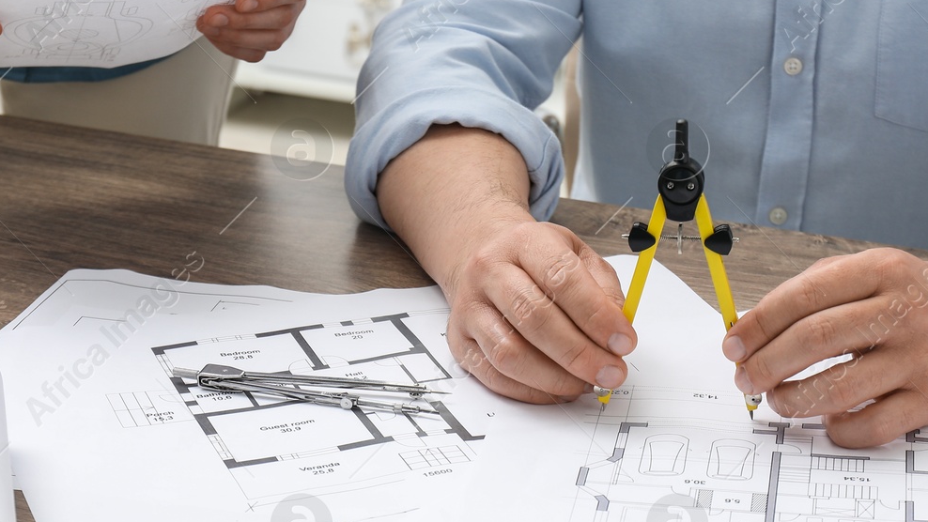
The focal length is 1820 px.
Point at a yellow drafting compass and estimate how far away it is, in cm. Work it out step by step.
Position in the image: (680, 212)
Opposite edges: (680, 119), (750, 410)
Size in the image = √((750 - 680)² + (410 - 119)²) = 299 px
Actual size ≈ 16.4 cm
Depth = focal length · actual size / size in the image = 1820 · 16.4 / 299 = 99.8 cm
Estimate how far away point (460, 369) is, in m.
1.09
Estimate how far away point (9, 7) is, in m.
1.15
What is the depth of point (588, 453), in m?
0.99
